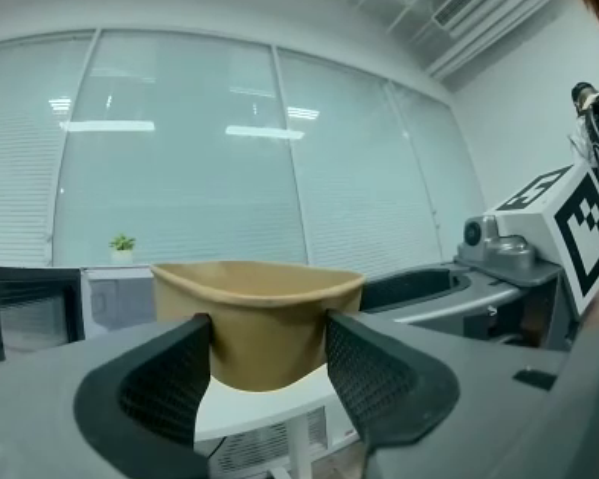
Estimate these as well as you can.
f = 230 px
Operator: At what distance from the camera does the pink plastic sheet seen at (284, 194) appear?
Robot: I don't see any pink plastic sheet in this image.
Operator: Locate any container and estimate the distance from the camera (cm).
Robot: (255, 321), 9.1cm
